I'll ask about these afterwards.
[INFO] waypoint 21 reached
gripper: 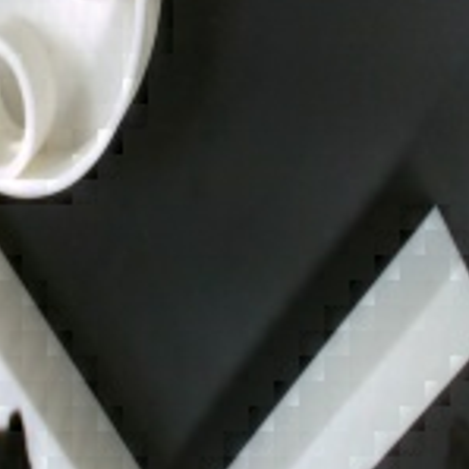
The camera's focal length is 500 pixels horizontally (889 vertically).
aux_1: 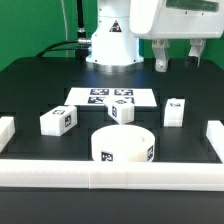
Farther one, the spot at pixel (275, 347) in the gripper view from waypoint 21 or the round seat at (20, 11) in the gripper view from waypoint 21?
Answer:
The spot at pixel (275, 347) in the gripper view from waypoint 21.
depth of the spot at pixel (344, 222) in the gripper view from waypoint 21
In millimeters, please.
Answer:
~214 millimetres.
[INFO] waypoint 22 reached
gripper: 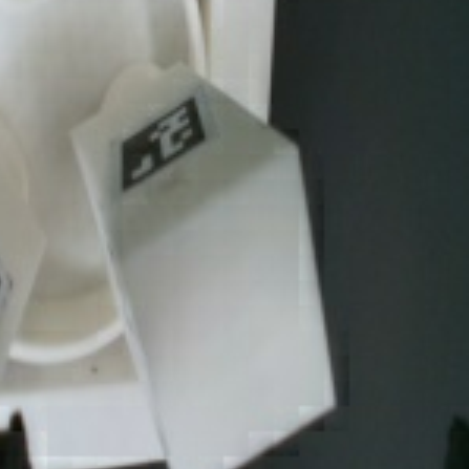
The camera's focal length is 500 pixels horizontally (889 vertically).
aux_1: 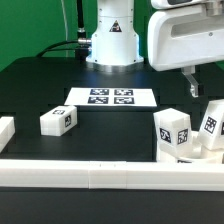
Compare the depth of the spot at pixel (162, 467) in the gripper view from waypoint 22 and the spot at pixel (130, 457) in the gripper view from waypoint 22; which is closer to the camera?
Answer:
The spot at pixel (130, 457) in the gripper view from waypoint 22.
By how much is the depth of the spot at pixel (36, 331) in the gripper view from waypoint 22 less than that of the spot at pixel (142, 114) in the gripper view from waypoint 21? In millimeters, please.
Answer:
35 millimetres.
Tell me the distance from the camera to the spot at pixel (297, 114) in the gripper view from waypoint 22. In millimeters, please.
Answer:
~201 millimetres.
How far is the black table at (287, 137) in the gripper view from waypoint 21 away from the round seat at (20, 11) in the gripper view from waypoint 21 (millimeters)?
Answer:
~110 millimetres.
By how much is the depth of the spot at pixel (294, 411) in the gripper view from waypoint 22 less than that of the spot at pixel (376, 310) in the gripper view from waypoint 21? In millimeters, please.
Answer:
106 millimetres.
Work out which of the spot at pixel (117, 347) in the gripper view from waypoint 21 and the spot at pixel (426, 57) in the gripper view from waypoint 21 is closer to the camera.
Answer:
The spot at pixel (426, 57) in the gripper view from waypoint 21.
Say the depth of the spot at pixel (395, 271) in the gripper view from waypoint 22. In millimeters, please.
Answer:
~230 millimetres.
